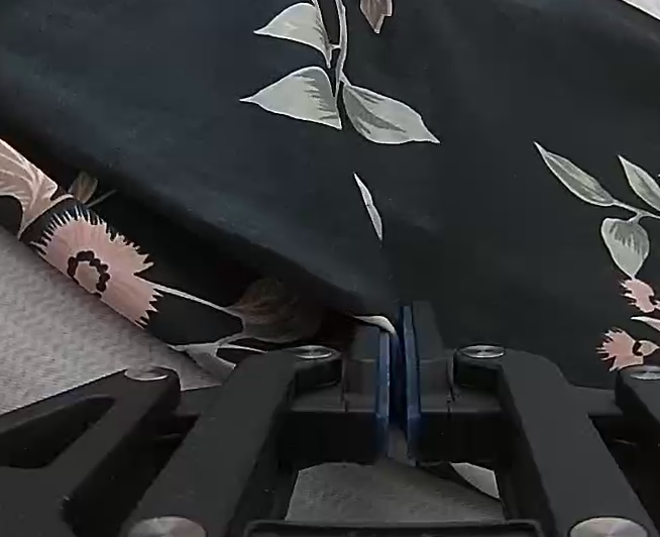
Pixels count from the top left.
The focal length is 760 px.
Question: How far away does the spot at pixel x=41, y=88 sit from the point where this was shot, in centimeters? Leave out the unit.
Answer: 17.2

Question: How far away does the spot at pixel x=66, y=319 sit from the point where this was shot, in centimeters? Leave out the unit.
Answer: 14.8

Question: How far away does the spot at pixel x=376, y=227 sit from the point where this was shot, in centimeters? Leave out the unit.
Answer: 18.4

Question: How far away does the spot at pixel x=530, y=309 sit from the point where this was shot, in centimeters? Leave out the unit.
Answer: 19.0

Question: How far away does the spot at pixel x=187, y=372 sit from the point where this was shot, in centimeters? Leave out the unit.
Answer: 15.0

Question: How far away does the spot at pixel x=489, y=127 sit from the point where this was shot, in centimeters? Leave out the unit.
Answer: 22.8

